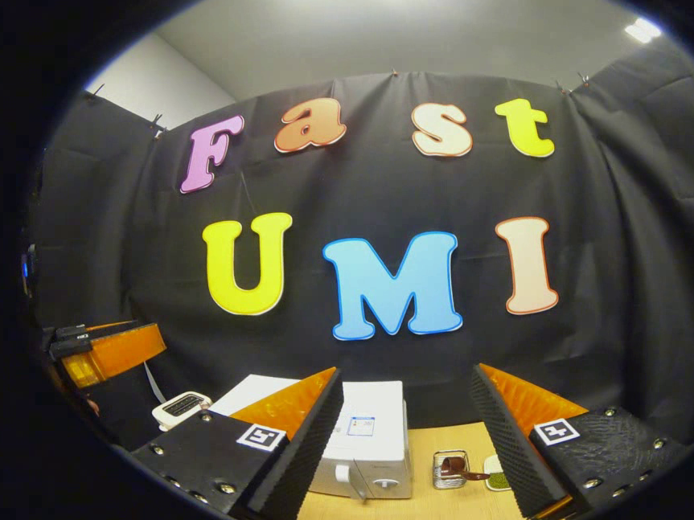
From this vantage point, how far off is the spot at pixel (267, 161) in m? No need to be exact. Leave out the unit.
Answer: 0.73
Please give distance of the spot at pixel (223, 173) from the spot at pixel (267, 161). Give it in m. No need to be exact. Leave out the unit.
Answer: 0.17
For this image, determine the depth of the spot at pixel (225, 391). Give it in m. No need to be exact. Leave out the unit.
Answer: 0.71
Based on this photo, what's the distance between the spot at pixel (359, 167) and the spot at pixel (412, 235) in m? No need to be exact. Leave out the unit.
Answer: 0.27
